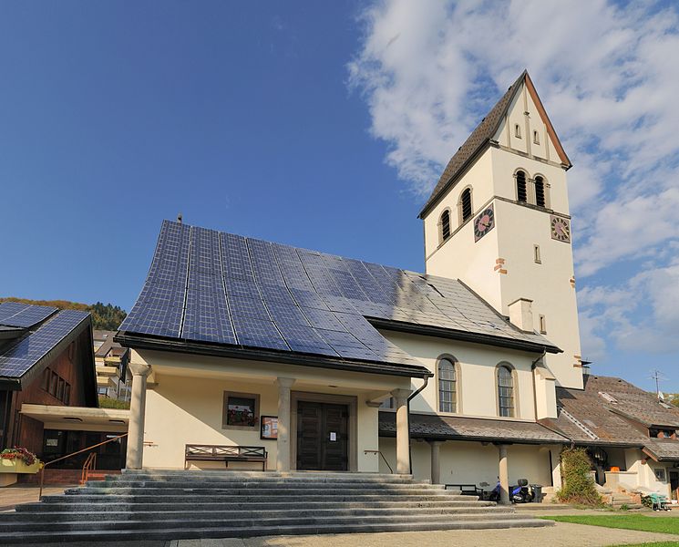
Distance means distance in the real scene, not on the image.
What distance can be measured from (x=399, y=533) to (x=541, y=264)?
19866 millimetres

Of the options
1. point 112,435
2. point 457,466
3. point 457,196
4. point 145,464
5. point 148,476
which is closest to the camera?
point 148,476

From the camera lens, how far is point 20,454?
16641mm

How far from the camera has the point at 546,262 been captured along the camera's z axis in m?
28.8

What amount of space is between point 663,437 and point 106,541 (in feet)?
77.7

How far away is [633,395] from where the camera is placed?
2873 cm

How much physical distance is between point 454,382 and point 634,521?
7627 mm

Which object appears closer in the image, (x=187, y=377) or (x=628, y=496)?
(x=187, y=377)

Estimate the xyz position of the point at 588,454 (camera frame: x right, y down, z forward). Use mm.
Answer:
(9954, 7237, 23438)

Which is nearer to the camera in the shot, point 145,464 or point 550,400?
point 145,464

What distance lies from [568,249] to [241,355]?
21.2 metres

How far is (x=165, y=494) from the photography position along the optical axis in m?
11.6

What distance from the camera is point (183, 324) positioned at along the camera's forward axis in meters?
14.6

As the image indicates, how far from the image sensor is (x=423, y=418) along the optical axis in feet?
66.2

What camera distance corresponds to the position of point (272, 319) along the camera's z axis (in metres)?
16.7

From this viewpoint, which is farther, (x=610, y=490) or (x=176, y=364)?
(x=610, y=490)

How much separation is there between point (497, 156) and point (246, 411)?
19.2 meters

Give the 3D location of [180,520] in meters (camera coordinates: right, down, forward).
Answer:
(-2.89, 4.46, 10.60)

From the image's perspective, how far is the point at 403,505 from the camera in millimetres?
13109

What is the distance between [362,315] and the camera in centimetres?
1986

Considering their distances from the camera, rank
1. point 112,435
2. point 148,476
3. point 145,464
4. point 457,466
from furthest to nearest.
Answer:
point 112,435, point 457,466, point 145,464, point 148,476

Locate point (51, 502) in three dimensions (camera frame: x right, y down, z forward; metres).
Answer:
(-5.27, 4.19, 10.72)

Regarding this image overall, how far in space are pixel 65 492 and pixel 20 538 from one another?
5.48 ft
